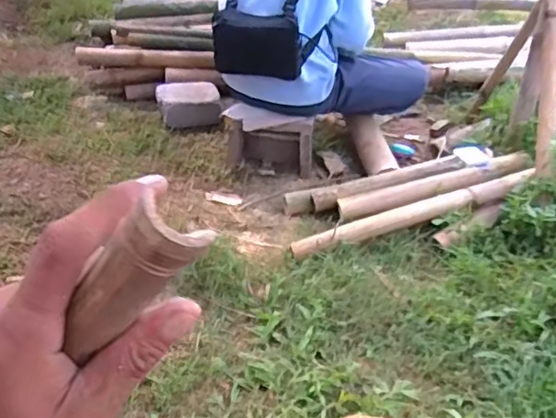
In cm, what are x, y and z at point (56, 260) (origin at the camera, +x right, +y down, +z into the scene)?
(-8.9, 2.1, 23.4)

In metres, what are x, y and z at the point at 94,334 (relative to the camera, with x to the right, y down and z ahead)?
(-0.079, 0.054, 0.248)

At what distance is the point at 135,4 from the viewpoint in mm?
2331

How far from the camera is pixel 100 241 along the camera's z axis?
0.24 m

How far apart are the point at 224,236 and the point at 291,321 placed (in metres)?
0.38

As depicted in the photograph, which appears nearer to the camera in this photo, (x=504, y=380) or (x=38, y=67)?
(x=504, y=380)

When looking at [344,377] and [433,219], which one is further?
[433,219]

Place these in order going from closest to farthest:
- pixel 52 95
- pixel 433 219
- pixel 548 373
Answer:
pixel 548 373, pixel 433 219, pixel 52 95

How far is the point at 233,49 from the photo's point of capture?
161.5cm

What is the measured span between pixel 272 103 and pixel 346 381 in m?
0.90

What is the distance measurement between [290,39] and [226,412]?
97.1 cm

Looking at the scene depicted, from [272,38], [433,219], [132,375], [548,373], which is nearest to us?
[132,375]

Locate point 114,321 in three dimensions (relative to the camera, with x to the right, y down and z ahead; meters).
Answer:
(-0.069, 0.047, 0.244)

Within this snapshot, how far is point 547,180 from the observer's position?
139.0 centimetres

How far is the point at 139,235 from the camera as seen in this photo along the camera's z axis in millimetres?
210

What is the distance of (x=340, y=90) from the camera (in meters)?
1.73

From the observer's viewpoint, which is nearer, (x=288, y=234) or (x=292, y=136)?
(x=288, y=234)

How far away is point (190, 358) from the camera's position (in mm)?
1104

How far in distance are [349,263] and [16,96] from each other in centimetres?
159.1

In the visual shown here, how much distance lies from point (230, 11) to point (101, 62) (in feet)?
2.80

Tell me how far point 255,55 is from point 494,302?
89.0 centimetres

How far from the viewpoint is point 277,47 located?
61.86 inches

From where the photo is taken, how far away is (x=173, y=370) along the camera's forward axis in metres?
1.08
